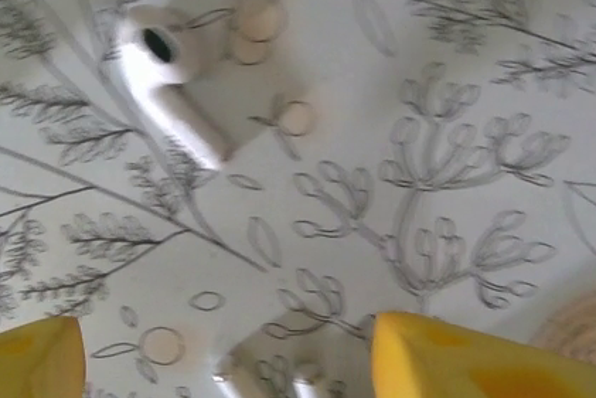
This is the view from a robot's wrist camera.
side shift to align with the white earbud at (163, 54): 1 cm left.
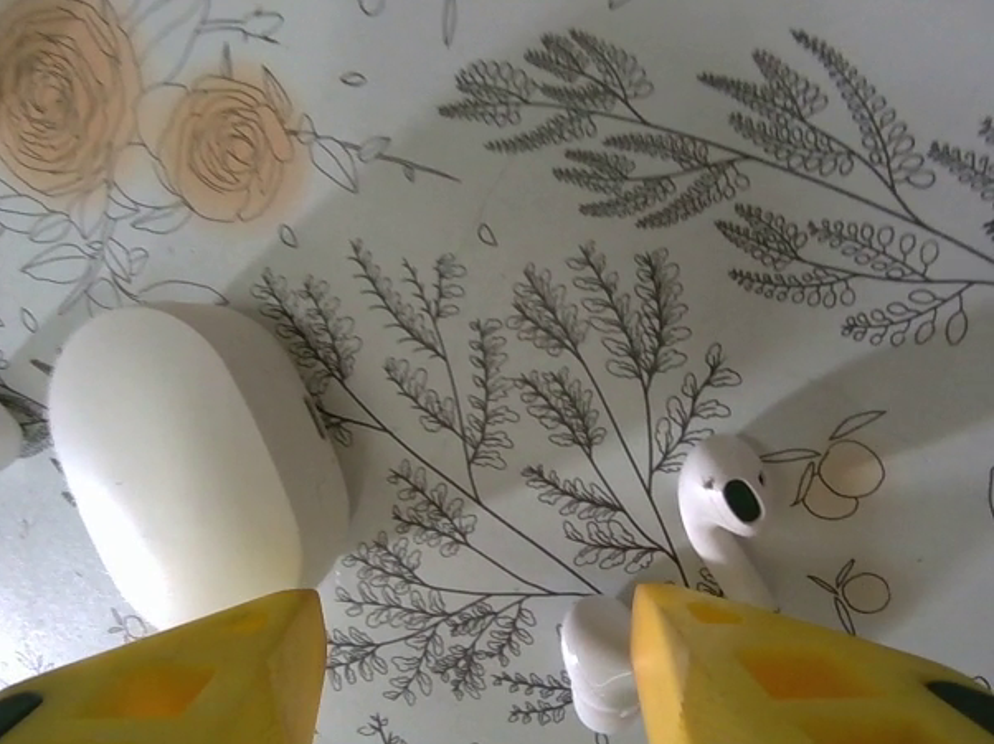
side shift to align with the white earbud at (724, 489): 3 cm right.
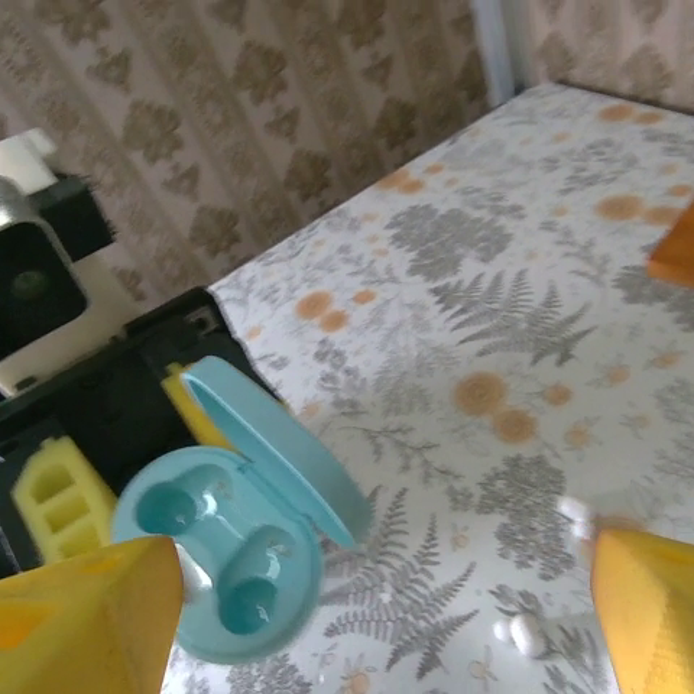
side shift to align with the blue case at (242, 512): 4 cm left.
